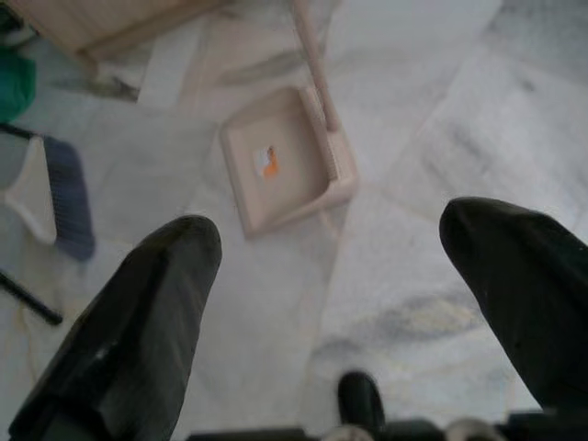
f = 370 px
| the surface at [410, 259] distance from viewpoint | 0.663 meters |
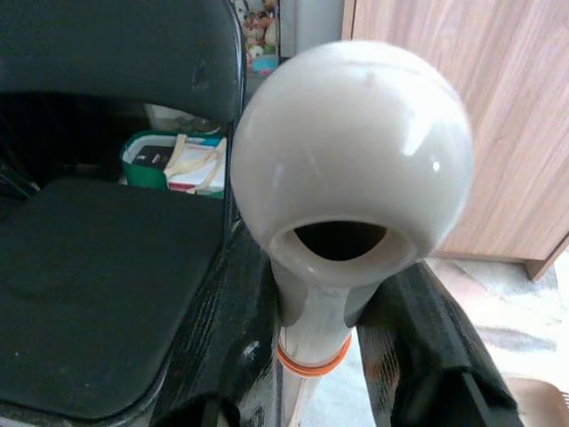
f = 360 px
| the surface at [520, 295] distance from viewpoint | 0.916 meters |
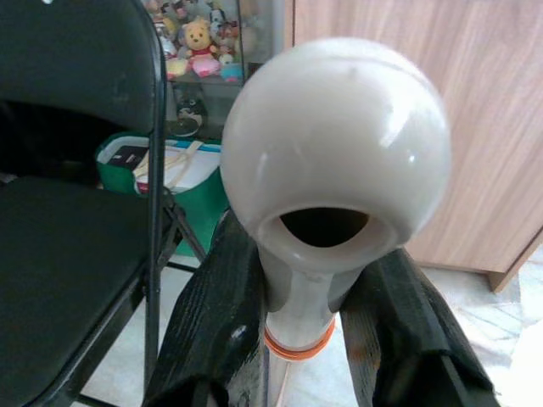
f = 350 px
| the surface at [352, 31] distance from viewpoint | 0.523 meters |
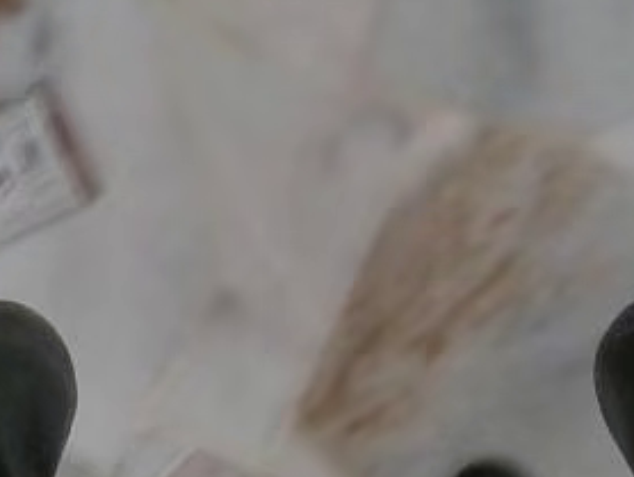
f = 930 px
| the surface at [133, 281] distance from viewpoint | 0.668 meters |
